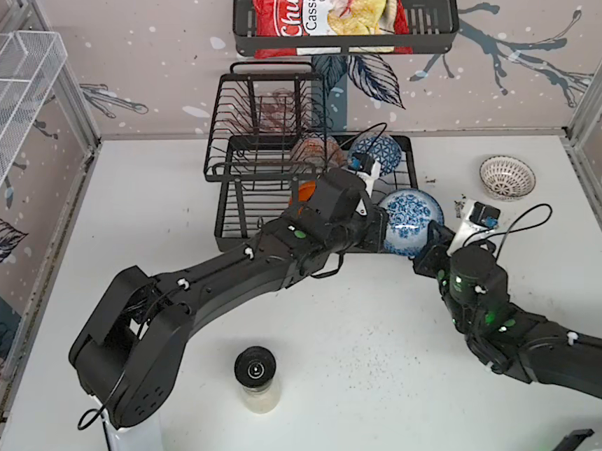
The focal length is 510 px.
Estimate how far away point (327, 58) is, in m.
1.148
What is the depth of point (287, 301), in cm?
95.9
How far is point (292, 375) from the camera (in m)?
0.867
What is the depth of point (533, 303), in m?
0.960
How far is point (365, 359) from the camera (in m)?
0.887
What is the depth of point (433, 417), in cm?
84.6
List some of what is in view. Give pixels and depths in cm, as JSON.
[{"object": "red cassava chips bag", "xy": [359, 17], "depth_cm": 90.6}, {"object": "black lid jar", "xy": [255, 366], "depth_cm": 76.1}]
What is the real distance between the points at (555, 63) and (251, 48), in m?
0.696
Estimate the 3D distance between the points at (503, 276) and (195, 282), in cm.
37.9
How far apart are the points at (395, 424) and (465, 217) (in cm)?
36.9
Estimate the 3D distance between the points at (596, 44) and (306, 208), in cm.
82.4
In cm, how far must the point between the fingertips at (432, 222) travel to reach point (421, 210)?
2.9
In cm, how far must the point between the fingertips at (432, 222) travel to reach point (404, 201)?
5.8
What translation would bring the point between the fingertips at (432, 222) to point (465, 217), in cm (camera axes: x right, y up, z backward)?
2.3, 1.7, 10.5
